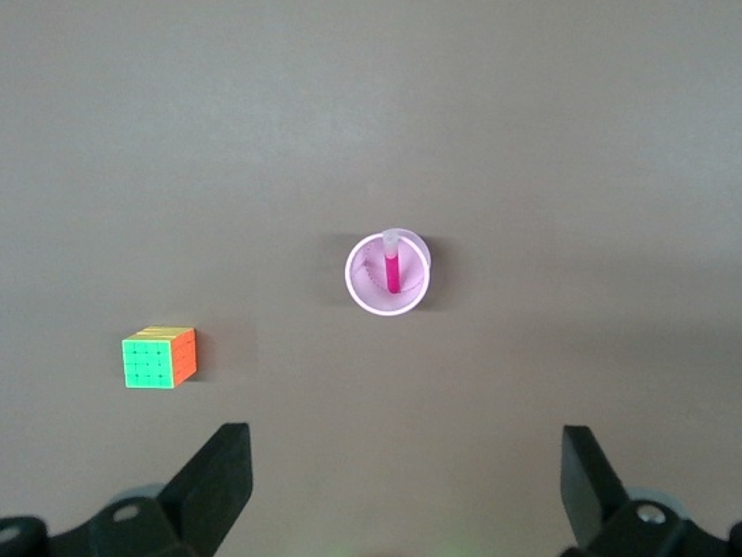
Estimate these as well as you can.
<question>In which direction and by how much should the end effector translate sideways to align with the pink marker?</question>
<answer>Left 4.6 cm.</answer>
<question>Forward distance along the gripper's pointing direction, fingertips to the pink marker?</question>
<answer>~42.4 cm.</answer>
